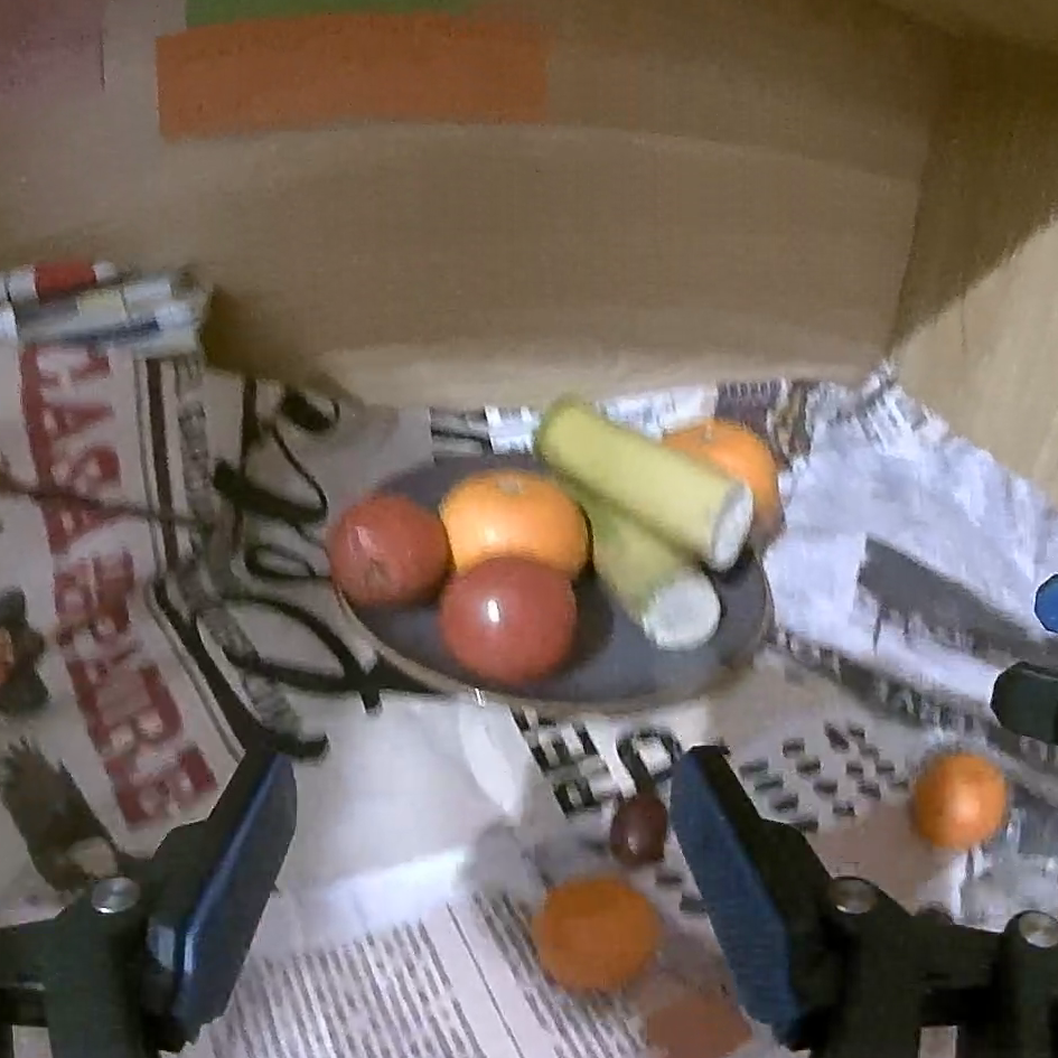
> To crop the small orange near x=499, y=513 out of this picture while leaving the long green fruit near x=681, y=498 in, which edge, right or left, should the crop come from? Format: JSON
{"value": "left"}
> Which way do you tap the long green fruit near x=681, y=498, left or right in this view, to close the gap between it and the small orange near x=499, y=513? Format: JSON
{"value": "left"}
